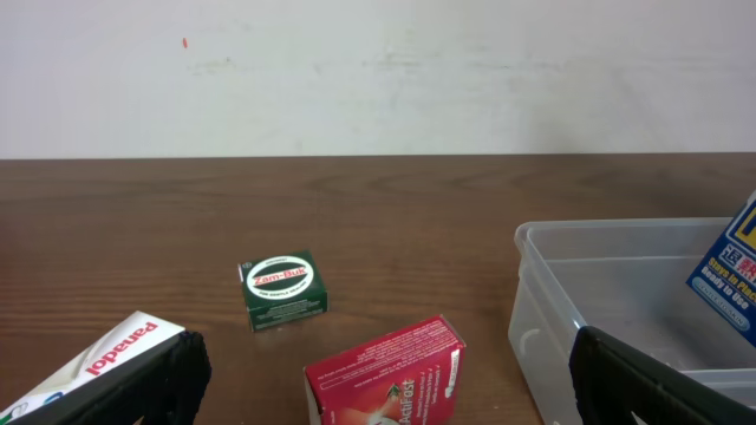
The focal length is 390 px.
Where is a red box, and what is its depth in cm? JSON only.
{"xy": [386, 384], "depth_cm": 19.5}
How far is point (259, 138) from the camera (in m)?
0.592
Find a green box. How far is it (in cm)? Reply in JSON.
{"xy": [285, 291], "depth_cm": 31.3}
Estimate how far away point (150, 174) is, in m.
0.542
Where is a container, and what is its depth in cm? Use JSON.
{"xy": [605, 269], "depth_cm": 28.9}
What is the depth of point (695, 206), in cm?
50.7
